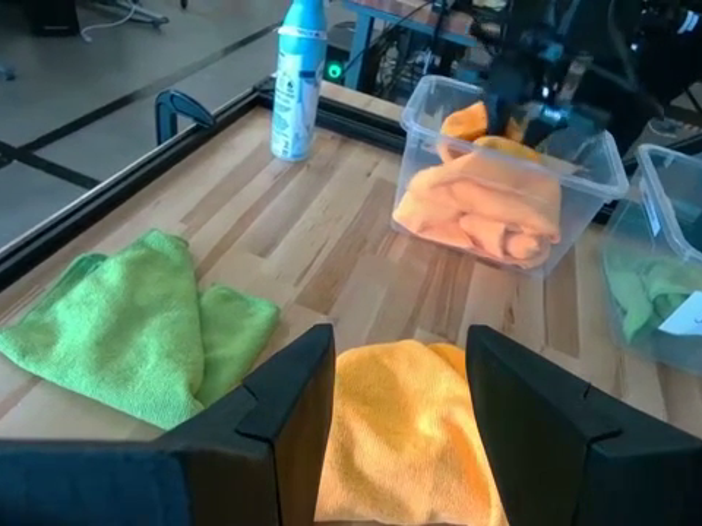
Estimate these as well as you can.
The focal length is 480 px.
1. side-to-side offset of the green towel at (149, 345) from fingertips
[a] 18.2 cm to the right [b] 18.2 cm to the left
[b] 18.2 cm to the left
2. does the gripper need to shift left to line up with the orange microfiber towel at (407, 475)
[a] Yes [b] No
[b] No
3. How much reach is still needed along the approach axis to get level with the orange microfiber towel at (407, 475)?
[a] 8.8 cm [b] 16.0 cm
[b] 16.0 cm
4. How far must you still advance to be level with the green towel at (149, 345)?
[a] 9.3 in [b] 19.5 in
[a] 9.3 in
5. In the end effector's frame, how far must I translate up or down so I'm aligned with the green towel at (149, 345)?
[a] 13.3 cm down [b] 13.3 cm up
[a] 13.3 cm down
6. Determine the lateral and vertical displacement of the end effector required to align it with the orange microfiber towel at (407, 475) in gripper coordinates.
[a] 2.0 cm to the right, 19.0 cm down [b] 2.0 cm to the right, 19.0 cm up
[a] 2.0 cm to the right, 19.0 cm down
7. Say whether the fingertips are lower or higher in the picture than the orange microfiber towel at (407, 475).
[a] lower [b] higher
[b] higher
